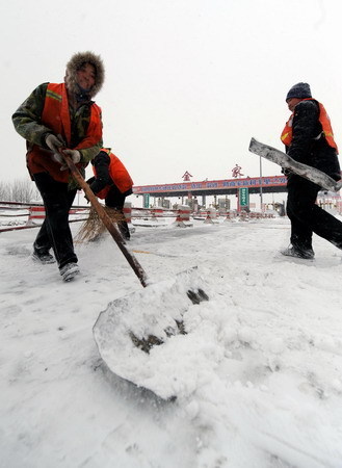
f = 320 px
closer to camera: the snow shovel at <139, 302> or the point at <326, 226>? -> The snow shovel at <139, 302>
closer to camera: the point at <74, 80> or the shovel handle? -> The shovel handle
what depth is the green jacket sleeve at <32, 118> at
(Unit: m) -> Roughly 2.48 m
Can you measure the dark trousers at <55, 219> to the point at <41, 165>? (Unit: m) -> Roughly 0.45 m
Could you work out the distance between the green jacket sleeve at <32, 118> and the snow shovel at <139, 302>? (Unit: m) -> Roughly 1.81 m
